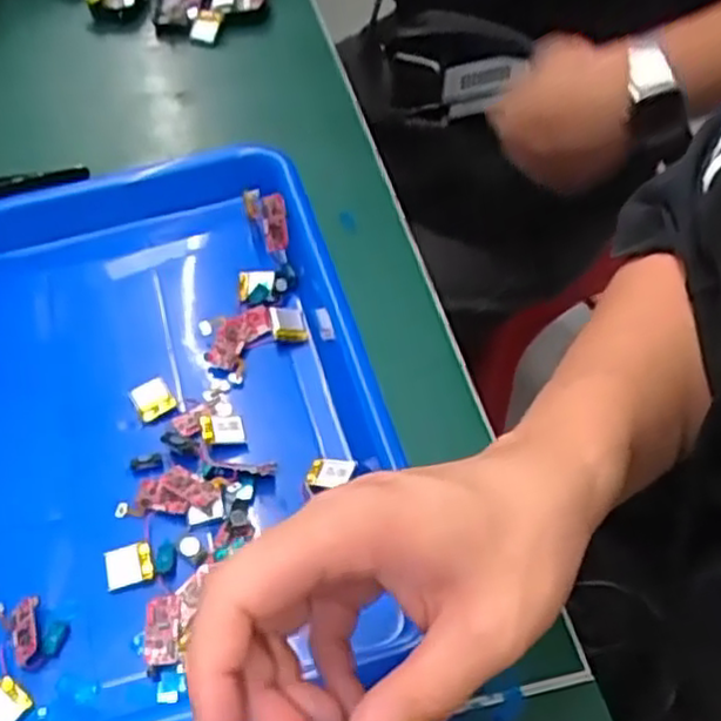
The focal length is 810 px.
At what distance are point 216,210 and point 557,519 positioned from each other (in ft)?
1.08

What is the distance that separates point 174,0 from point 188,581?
46.6 cm

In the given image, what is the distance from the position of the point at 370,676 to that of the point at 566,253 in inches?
21.36

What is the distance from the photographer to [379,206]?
0.50 metres

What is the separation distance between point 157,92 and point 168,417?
0.897 feet

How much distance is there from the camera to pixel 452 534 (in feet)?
0.75

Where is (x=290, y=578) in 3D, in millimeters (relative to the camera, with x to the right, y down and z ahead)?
(-19, 60, 217)

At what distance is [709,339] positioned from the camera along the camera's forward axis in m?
0.36

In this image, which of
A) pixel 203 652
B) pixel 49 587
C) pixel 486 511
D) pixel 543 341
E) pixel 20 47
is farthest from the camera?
pixel 543 341

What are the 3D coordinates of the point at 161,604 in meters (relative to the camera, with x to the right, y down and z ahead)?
(-0.088, 0.107, 0.341)

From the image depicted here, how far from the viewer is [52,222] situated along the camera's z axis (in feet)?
1.59

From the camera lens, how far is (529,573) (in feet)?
0.77

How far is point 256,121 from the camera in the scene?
22.43 inches

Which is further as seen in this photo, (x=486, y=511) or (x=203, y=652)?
(x=486, y=511)

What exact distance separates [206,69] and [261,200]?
18.6 centimetres

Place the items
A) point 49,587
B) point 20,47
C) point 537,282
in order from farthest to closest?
point 537,282 → point 20,47 → point 49,587

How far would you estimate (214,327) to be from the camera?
0.44 m

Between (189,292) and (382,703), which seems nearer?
(382,703)

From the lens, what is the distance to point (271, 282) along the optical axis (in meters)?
0.46

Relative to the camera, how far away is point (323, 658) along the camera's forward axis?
0.27 metres

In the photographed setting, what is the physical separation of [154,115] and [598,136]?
28.8 cm

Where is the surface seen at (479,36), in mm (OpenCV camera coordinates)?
(92, -249, 676)

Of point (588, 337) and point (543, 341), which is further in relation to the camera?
point (543, 341)
